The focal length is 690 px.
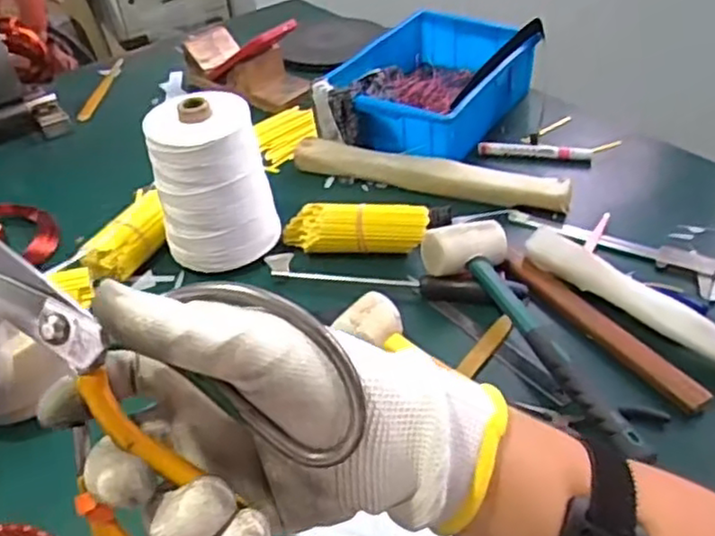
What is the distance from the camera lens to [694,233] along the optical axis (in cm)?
72.7

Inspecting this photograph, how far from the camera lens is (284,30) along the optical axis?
0.970 meters

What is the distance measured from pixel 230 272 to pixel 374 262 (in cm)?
15.2

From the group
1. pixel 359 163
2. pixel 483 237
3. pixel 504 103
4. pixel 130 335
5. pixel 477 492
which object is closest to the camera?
pixel 130 335

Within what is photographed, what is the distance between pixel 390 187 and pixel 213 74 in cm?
39.6

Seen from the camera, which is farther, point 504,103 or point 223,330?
point 504,103

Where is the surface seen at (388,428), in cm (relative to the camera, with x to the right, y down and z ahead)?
(1.1, 5.6, 24.2)

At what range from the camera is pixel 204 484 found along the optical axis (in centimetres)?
23.9

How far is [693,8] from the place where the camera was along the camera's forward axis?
1200 mm

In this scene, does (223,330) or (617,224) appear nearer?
(223,330)

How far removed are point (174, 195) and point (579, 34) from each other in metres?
1.266

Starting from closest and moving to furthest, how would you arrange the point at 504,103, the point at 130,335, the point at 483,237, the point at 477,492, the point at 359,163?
1. the point at 130,335
2. the point at 477,492
3. the point at 483,237
4. the point at 359,163
5. the point at 504,103

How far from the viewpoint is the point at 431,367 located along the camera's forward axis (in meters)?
0.262

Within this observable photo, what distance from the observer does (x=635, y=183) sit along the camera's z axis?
2.629 ft

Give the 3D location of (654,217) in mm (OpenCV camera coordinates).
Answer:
(333, -57, 754)

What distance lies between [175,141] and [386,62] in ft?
1.432

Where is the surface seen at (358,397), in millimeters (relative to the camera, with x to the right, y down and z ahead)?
(1, 43, 232)

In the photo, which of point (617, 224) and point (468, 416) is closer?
point (468, 416)

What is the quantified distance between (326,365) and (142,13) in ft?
8.746

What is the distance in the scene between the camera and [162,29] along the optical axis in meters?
2.641

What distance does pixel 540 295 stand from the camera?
2.178 ft

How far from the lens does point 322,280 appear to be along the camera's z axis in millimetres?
698

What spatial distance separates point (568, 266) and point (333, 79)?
1.357 feet
